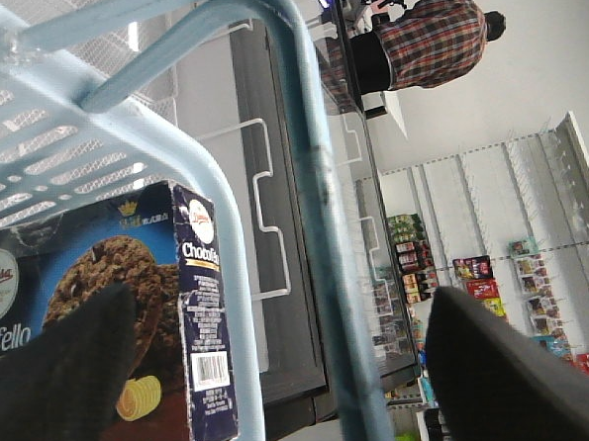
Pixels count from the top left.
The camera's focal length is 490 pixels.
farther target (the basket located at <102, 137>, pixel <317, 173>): The basket located at <102, 137>.
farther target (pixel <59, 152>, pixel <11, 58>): Pixel <59, 152>.
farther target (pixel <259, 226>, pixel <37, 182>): Pixel <259, 226>.
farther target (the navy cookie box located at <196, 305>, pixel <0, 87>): The navy cookie box located at <196, 305>.
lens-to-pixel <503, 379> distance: 8.3 centimetres.
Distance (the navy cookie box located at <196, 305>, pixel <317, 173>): 13.1 centimetres.
